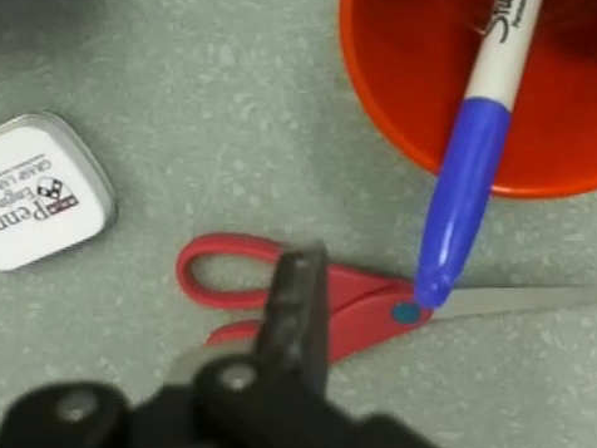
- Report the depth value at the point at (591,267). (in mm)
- 333 millimeters
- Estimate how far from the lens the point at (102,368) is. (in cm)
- 40.2 centimeters
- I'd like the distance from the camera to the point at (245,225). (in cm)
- 35.1 centimeters
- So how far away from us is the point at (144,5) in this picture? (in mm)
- 311 millimeters
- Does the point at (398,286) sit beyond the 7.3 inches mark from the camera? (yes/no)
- yes
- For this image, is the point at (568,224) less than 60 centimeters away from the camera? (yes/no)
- yes
